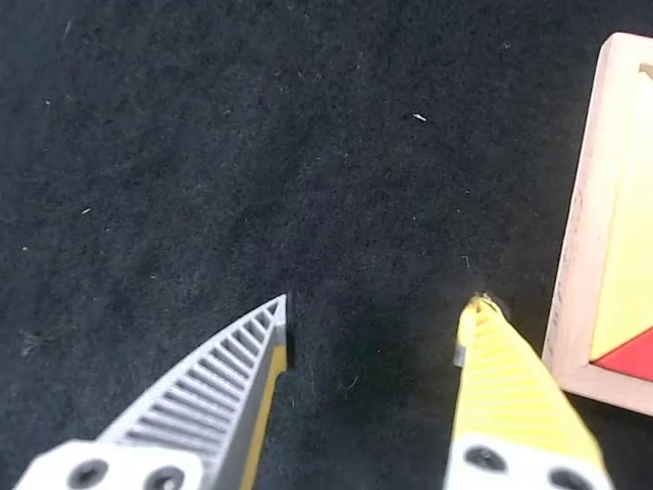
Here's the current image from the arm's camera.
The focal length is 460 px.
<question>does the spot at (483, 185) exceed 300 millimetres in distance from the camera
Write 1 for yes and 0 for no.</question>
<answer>0</answer>
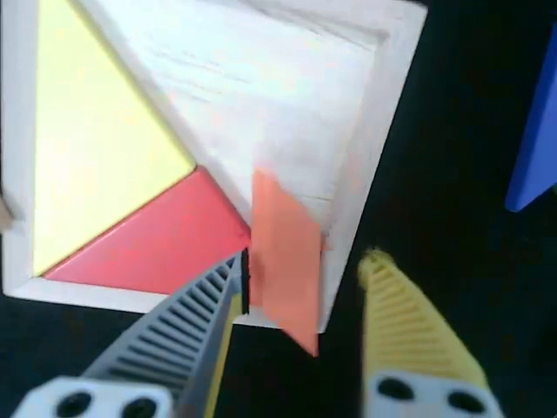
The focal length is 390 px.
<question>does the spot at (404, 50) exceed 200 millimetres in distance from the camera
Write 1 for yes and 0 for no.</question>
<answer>0</answer>
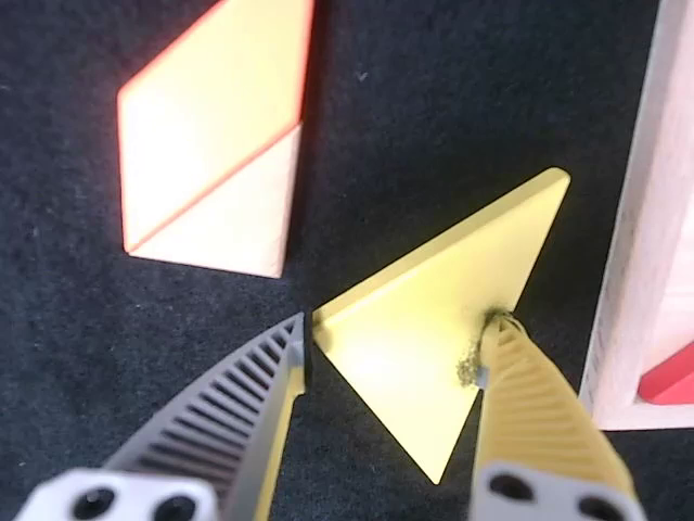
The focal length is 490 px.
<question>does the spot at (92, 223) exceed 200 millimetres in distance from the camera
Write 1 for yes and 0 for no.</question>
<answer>0</answer>
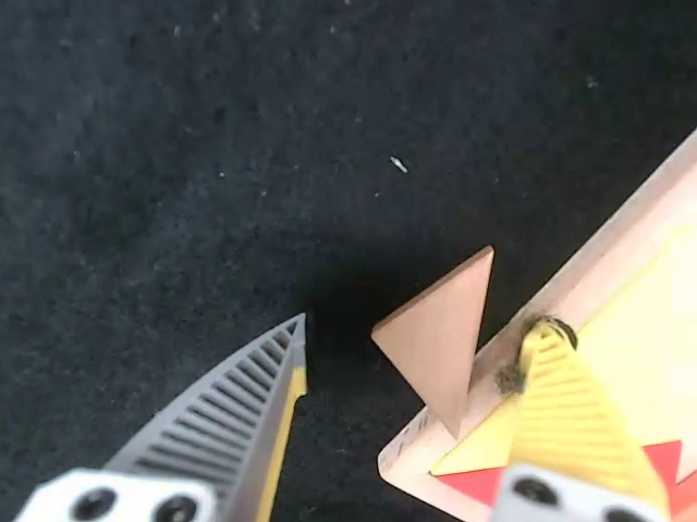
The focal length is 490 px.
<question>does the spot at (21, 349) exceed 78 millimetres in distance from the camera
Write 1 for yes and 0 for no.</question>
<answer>1</answer>
